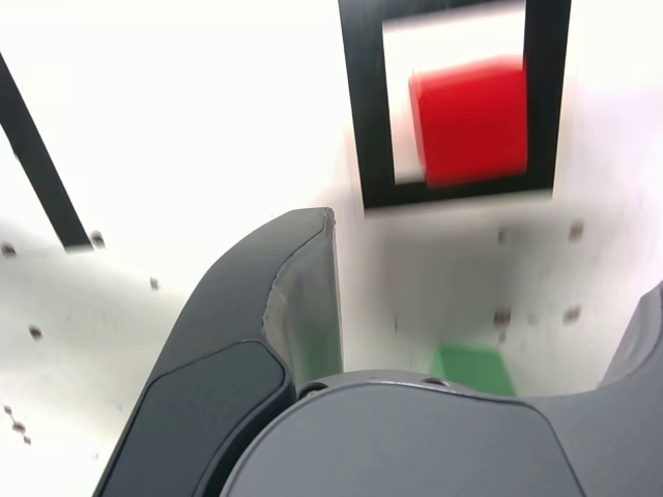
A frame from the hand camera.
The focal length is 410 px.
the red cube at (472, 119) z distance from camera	6.3 inches
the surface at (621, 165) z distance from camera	7.8 inches
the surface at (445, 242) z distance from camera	8.9 inches
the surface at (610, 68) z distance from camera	7.1 inches
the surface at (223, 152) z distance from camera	8.4 inches
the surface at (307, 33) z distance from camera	7.2 inches
